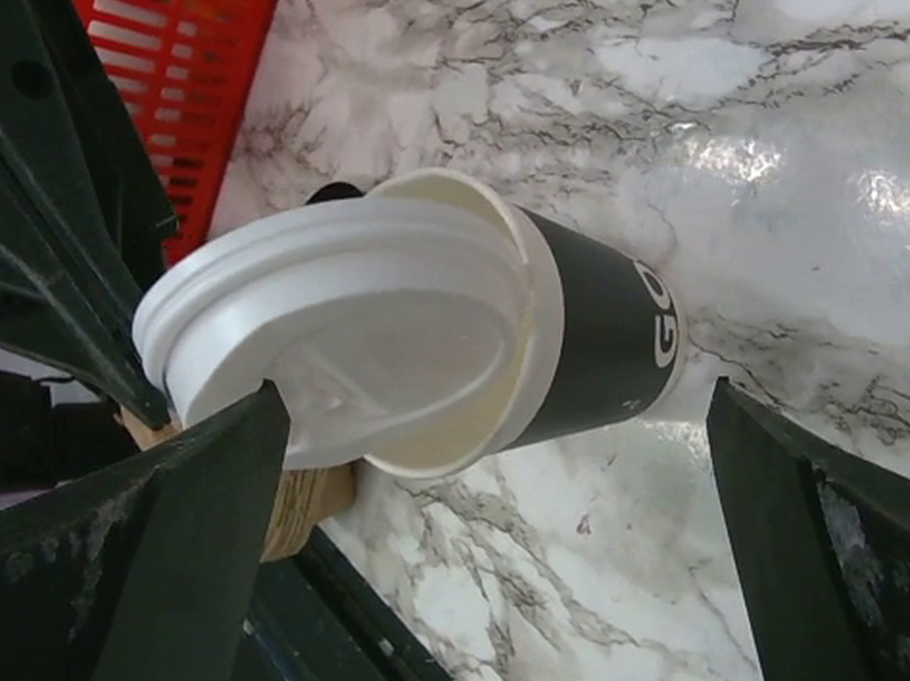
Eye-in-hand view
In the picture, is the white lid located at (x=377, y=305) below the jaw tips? No
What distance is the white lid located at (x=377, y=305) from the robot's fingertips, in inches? Approximately 1.2 in
